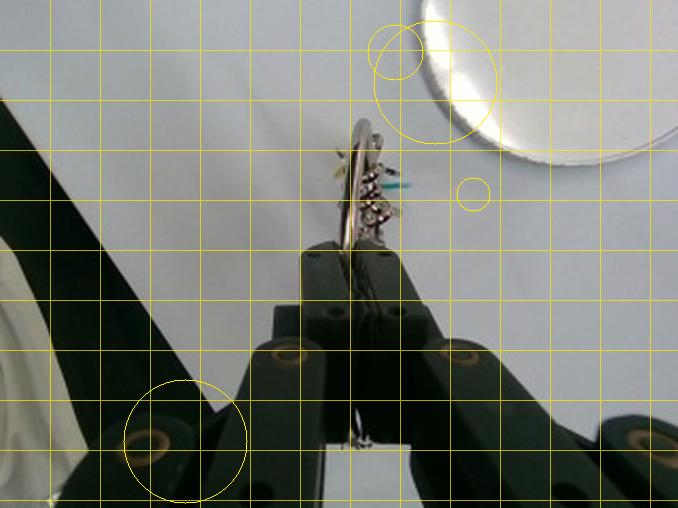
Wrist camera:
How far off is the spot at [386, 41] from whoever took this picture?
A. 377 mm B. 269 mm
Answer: B
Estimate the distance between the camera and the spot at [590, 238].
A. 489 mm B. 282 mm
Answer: B
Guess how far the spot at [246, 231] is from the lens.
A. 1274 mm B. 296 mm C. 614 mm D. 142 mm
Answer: B
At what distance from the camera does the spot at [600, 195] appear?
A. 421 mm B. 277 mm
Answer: B
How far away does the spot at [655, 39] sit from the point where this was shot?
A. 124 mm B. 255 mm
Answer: B
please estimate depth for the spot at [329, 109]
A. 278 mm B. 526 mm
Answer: A
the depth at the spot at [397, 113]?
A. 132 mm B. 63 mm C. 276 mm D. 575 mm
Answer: C
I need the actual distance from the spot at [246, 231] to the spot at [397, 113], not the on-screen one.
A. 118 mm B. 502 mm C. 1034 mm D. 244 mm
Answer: A
